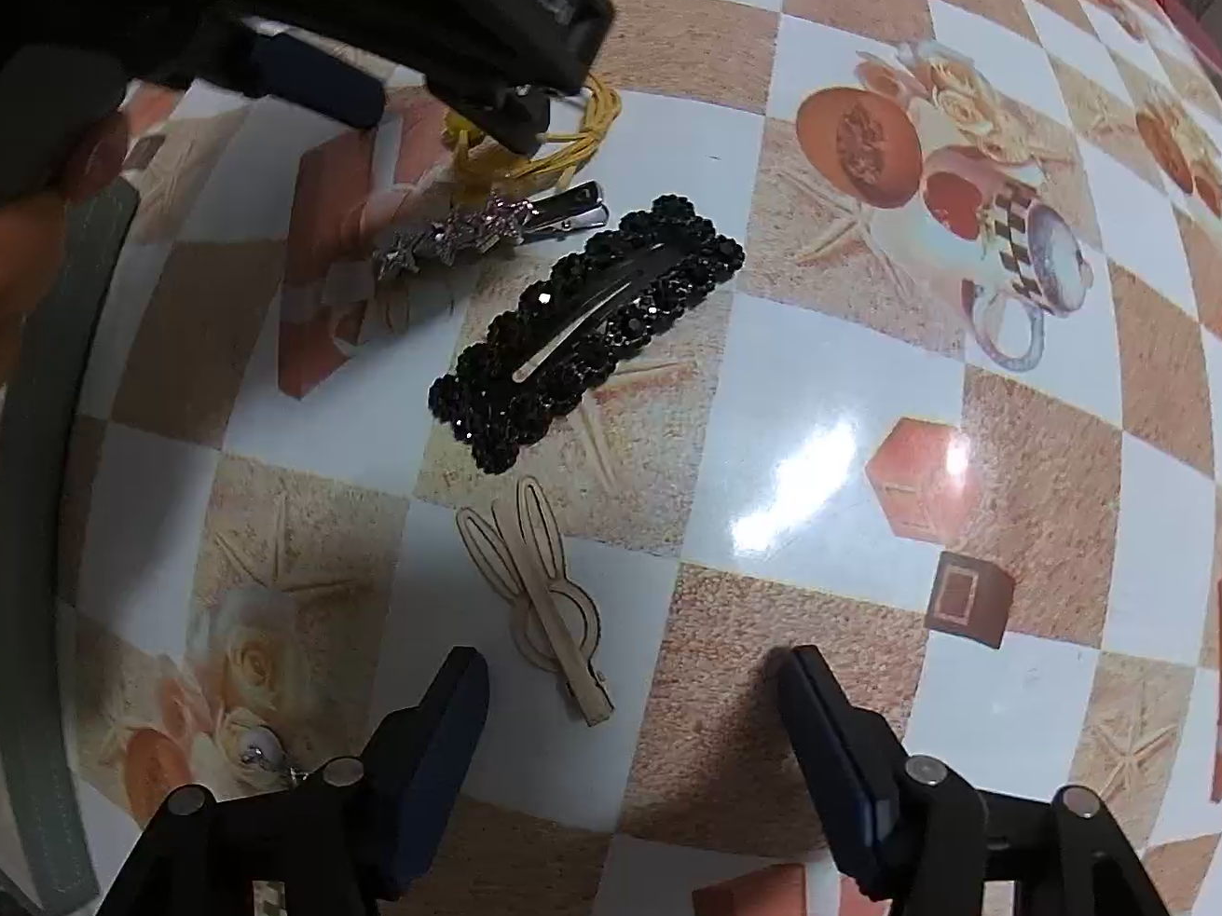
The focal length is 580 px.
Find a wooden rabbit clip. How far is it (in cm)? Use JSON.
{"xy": [545, 595], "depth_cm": 12.5}
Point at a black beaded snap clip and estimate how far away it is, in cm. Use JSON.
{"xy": [591, 325], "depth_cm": 12.4}
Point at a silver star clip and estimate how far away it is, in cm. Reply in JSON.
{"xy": [480, 237], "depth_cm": 12.6}
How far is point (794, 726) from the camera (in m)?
0.105
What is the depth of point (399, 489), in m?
0.128
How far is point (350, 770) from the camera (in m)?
0.074
